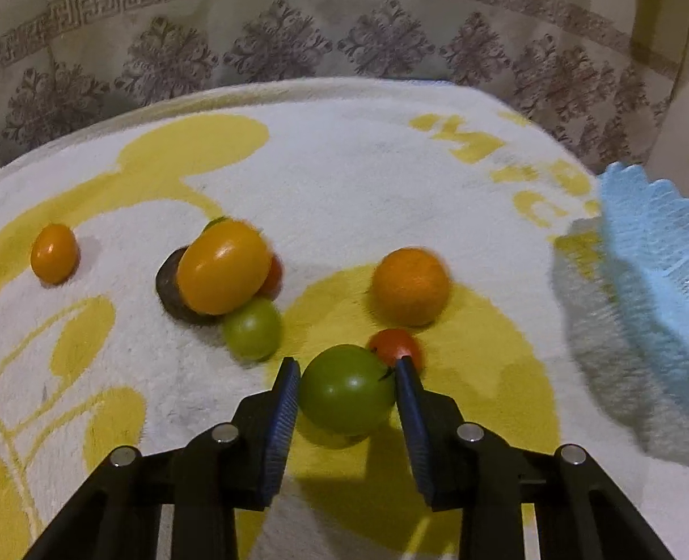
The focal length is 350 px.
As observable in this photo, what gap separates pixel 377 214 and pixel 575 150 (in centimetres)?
55.7

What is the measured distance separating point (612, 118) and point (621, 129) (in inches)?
1.60

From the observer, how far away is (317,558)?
10.3cm

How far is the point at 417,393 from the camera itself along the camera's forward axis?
0.095 m

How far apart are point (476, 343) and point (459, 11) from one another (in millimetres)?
503

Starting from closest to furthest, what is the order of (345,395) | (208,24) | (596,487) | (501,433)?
(596,487) < (345,395) < (501,433) < (208,24)

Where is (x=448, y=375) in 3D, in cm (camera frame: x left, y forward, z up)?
(-4.9, 15.6, -4.6)

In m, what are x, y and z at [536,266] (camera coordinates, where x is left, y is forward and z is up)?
(-0.122, 0.199, 0.008)

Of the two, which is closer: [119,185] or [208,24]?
[119,185]

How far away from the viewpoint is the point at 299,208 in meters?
0.227

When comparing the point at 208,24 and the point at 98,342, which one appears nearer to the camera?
the point at 98,342

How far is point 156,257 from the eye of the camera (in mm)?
197

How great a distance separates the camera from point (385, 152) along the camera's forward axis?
27.0cm

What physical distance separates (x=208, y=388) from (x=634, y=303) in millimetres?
204

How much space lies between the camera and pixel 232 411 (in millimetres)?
142

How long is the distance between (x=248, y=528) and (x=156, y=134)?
0.354 meters

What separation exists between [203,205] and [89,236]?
94mm

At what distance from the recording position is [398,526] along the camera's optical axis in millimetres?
112

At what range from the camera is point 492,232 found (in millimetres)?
217

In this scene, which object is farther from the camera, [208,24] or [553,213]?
[208,24]

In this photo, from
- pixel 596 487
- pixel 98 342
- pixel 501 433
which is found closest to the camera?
pixel 596 487

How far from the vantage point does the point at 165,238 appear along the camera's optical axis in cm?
20.6

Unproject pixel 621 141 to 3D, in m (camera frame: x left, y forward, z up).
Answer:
(-0.759, 0.670, 0.377)
